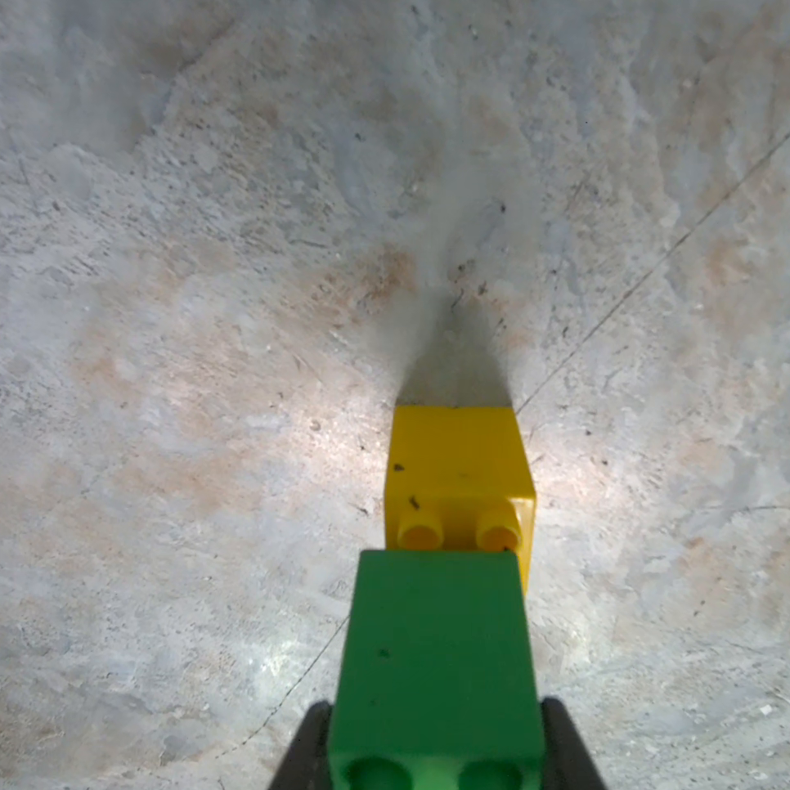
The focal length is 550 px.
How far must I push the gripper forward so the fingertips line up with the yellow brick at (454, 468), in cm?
4.6 cm
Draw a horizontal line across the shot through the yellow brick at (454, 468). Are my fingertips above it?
no
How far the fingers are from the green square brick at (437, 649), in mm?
13 mm
